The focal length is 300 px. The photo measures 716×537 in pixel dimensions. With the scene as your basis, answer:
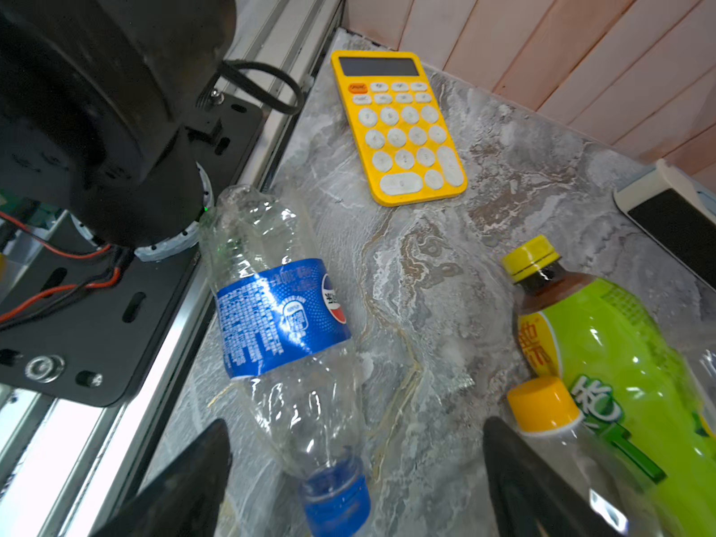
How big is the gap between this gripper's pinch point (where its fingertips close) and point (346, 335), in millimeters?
57

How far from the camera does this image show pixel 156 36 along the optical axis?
71 mm

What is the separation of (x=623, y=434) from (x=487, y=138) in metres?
0.239

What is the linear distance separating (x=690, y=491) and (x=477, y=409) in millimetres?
96

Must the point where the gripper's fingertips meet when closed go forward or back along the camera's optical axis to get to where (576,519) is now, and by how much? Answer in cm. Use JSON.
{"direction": "back", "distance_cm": 3.7}

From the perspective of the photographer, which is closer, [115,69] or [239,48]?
[115,69]

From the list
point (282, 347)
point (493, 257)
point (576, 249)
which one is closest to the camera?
point (282, 347)

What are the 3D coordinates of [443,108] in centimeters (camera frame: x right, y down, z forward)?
(8.3, -14.6, 28.9)

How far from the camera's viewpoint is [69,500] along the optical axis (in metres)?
0.131

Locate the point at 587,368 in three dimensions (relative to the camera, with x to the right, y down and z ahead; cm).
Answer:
(12.1, 5.0, 16.0)

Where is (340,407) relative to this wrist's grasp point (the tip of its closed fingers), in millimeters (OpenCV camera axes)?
(-6, 13, 47)

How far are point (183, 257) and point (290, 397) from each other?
0.097 metres

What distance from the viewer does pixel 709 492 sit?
0.473ft

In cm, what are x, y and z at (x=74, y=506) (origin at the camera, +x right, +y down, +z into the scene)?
(-12.4, 9.8, 13.1)

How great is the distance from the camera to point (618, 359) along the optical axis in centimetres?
15.4

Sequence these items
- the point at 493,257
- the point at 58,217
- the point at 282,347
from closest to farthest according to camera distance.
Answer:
1. the point at 282,347
2. the point at 58,217
3. the point at 493,257

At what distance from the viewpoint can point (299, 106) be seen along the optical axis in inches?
8.91

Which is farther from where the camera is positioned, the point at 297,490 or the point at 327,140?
the point at 327,140

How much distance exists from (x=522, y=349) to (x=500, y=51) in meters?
0.335

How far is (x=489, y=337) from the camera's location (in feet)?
0.691

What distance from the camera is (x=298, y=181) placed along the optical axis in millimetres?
218

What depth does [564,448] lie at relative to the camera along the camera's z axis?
0.502 ft

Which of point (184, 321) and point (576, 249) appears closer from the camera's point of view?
point (184, 321)

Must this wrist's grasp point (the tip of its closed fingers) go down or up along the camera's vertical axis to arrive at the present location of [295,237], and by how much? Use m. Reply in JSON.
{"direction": "up", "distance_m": 0.063}

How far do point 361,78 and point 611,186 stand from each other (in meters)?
0.273

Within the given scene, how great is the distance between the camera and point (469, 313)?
0.214m

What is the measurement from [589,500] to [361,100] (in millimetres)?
275
